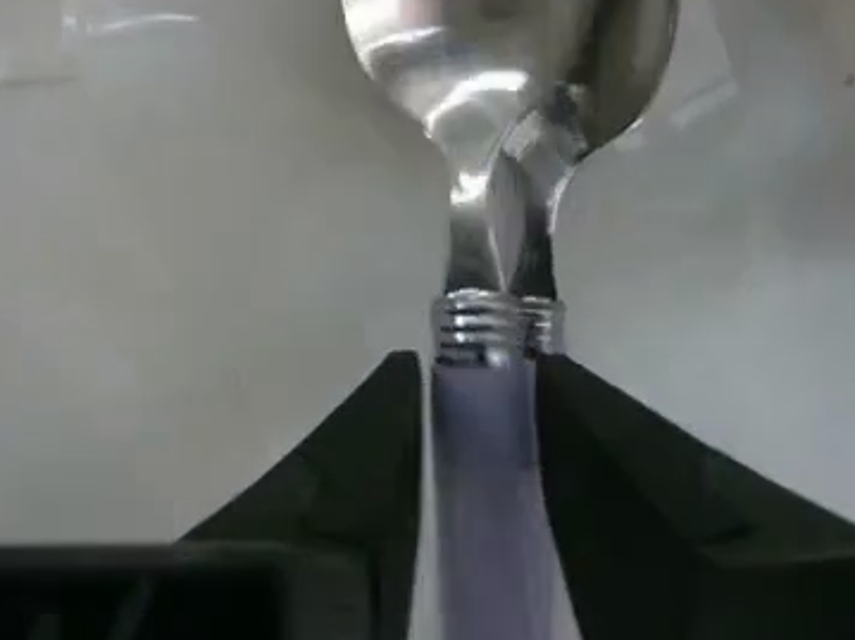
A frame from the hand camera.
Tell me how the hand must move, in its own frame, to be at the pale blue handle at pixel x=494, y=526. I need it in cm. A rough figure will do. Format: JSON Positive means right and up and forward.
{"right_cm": 0, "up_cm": -1, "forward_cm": -2}
